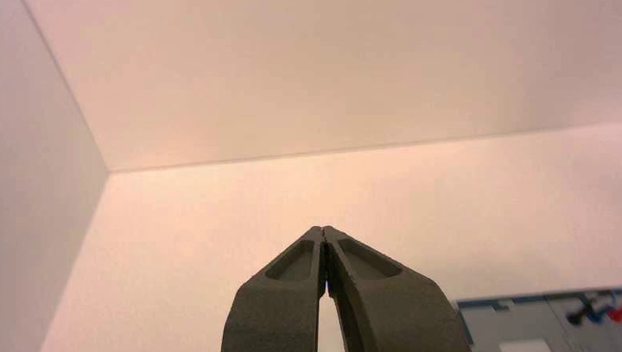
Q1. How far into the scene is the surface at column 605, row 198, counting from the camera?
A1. Depth: 587 mm.

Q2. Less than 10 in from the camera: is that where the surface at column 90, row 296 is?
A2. No.

